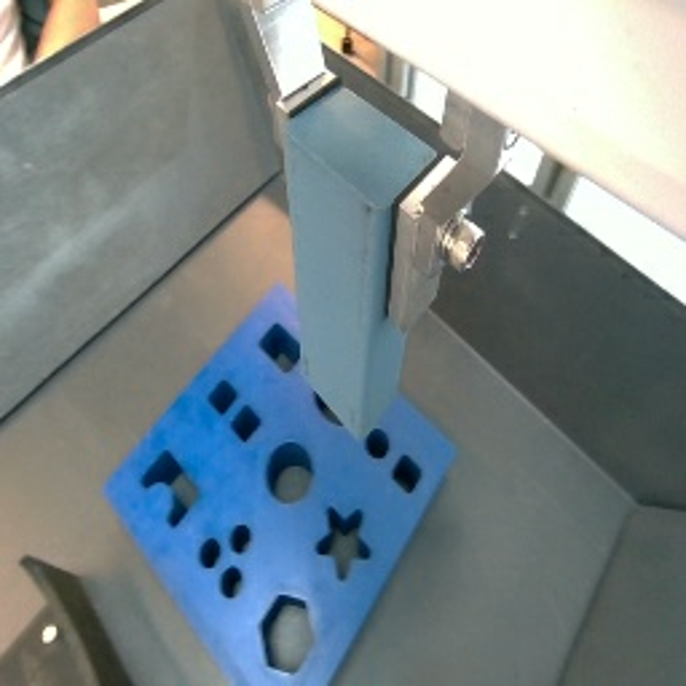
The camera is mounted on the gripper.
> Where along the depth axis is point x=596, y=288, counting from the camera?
roughly 35.9 cm
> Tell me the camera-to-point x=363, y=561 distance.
roughly 34.0 cm
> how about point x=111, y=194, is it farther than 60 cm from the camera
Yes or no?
no
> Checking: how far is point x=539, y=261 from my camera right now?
roughly 38.6 cm
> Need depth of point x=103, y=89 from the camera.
roughly 47.9 cm
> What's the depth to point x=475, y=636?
roughly 36.0 cm
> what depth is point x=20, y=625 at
roughly 36.8 cm
